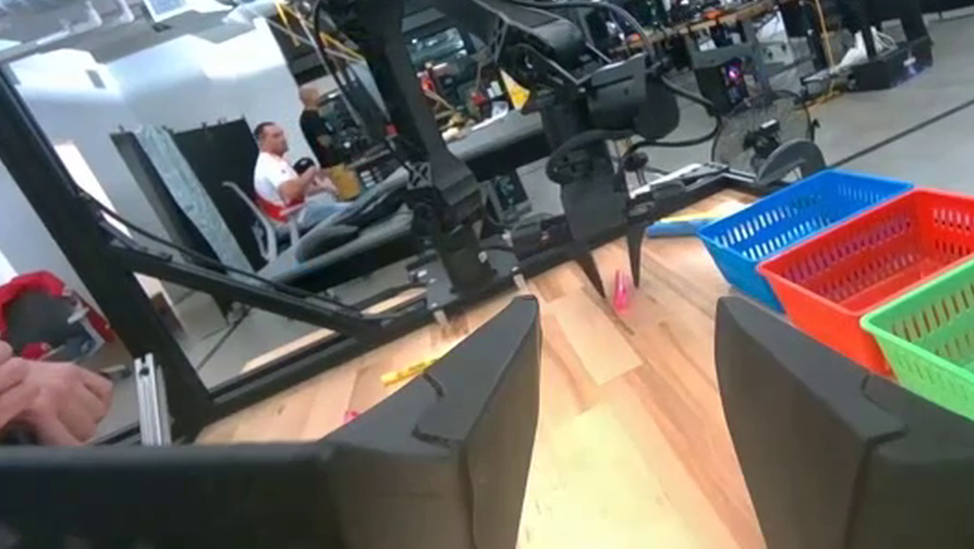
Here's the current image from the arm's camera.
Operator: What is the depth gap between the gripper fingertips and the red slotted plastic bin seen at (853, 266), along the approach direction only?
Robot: About 32.1 centimetres.
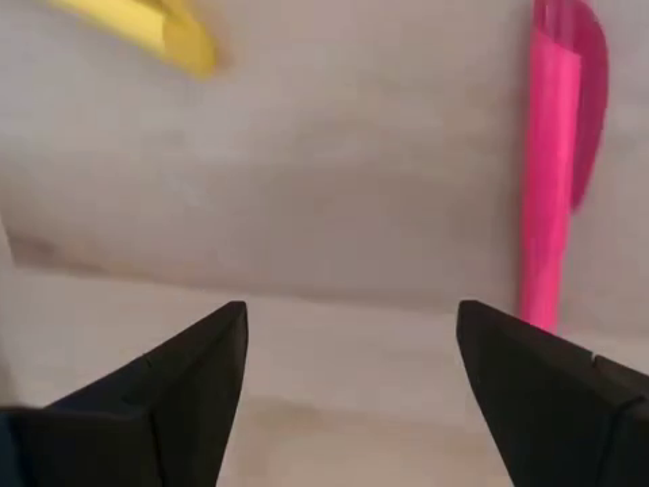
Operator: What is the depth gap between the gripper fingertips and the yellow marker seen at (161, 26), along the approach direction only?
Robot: About 4.0 centimetres.
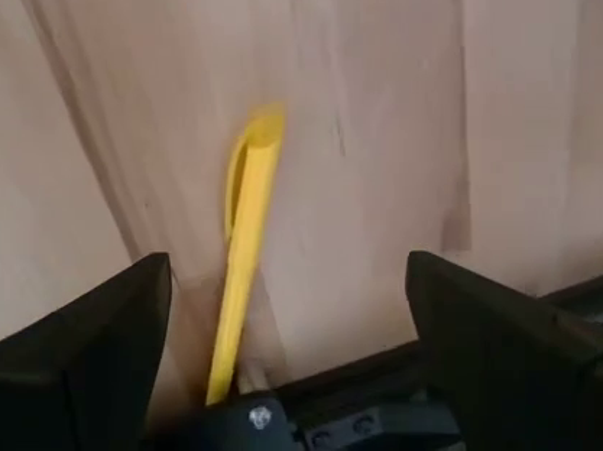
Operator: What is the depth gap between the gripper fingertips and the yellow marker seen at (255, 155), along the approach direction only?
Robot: About 6.6 centimetres.
